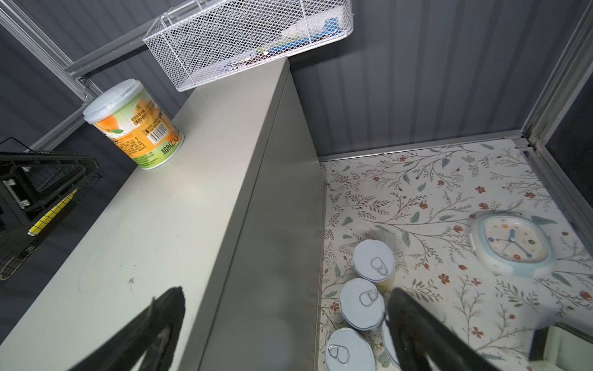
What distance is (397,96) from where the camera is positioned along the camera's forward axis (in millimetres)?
524

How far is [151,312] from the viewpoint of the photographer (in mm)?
76

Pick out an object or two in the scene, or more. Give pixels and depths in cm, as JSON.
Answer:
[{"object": "pale blue clock", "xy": [513, 244], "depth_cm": 35.8}]

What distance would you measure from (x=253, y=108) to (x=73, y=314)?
0.887ft

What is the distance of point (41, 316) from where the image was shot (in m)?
0.194

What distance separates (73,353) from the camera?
0.156 metres

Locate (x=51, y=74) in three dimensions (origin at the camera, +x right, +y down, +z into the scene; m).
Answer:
(-0.691, -0.294, 0.610)

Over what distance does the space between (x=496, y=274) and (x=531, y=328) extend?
0.073 metres

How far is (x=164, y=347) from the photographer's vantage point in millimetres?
81

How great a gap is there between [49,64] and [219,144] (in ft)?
2.397

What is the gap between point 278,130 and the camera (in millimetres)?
299

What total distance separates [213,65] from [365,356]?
0.551 m

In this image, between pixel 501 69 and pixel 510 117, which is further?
pixel 510 117

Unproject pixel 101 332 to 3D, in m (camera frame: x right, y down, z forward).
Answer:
(-0.141, 0.109, 0.158)

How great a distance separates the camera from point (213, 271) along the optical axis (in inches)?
6.19

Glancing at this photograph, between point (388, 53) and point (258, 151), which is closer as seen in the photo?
point (258, 151)

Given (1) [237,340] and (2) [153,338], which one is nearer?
(2) [153,338]

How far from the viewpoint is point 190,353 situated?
0.132 metres
